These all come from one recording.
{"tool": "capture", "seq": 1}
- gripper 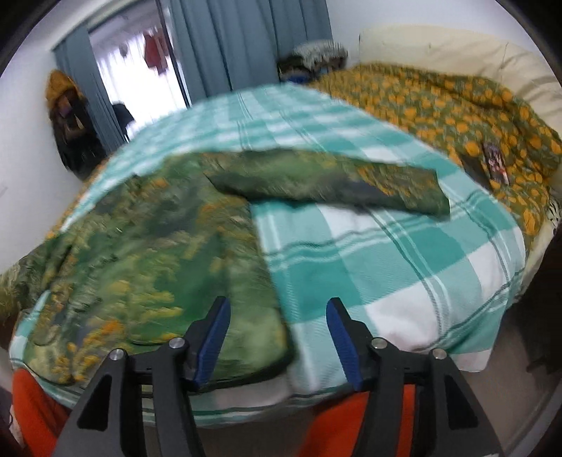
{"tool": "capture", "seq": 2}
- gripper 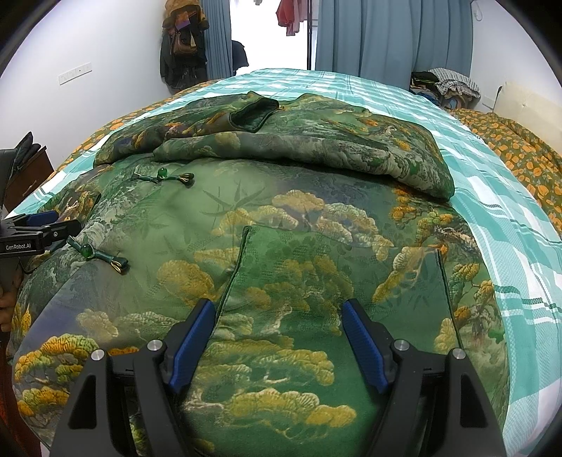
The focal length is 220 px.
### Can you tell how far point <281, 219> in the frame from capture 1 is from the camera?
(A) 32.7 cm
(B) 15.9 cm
(A)

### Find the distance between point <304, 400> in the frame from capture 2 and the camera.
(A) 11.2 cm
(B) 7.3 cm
(B)

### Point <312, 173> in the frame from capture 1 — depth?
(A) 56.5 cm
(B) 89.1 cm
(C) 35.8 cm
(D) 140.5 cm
(C)

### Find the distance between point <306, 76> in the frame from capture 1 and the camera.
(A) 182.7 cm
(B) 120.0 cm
(A)

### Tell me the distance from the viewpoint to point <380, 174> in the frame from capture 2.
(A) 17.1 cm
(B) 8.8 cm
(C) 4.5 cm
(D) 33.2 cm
(A)

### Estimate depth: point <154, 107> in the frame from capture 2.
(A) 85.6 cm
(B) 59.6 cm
(B)

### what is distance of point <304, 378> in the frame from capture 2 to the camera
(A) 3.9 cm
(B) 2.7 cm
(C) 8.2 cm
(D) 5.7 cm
(C)

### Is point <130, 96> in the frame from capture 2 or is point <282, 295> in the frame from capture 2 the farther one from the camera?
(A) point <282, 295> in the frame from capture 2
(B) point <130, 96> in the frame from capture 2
(B)

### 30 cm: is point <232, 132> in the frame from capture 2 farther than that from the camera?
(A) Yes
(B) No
(B)

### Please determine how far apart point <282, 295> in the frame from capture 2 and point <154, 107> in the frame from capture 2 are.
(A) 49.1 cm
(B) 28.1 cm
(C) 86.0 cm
(C)

